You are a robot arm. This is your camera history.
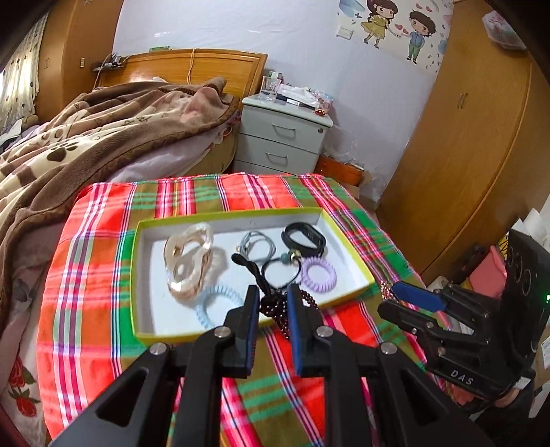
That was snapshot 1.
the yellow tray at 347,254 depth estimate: 296mm.
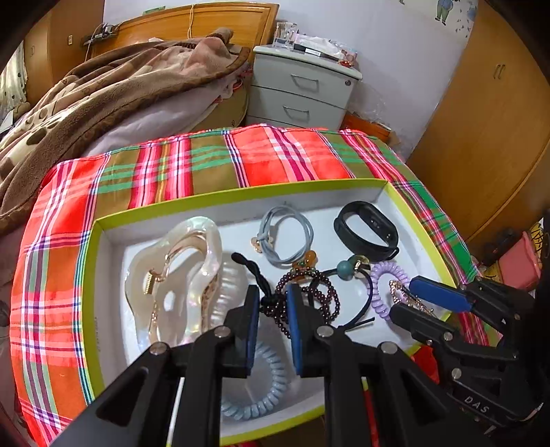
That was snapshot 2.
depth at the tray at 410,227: 184mm.
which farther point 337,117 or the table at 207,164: Point 337,117.
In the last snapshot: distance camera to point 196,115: 463mm.
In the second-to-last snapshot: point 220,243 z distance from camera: 278mm.
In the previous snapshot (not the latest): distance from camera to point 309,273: 278mm.
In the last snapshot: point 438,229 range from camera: 227mm.
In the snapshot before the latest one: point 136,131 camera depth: 447mm.
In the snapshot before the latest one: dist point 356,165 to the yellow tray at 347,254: 1109mm.
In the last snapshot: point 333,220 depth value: 195mm.
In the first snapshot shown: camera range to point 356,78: 978mm.
